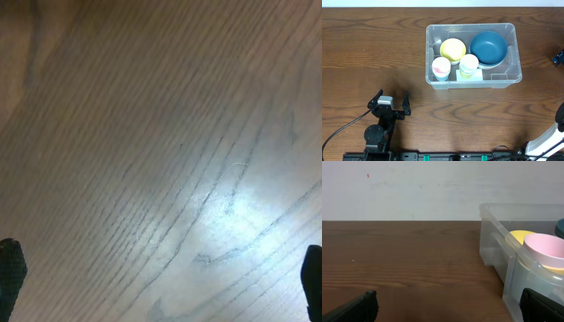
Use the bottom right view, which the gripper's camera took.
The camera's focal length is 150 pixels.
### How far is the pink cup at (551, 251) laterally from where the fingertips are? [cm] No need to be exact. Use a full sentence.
Measured left/right from the fingertips, the pink cup at (551, 251) sits 17 cm right.

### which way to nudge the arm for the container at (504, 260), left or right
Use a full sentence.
Measured against the claw, the container at (504, 260) lies right.

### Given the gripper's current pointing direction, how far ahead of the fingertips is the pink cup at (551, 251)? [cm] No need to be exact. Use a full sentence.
Only counting the approach direction, the pink cup at (551, 251) is forward of the fingertip plane by 14 cm.

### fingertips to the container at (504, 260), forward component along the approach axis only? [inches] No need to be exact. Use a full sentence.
The container at (504, 260) lies ahead of the gripper tips, along the gripper axis, by 7 in.

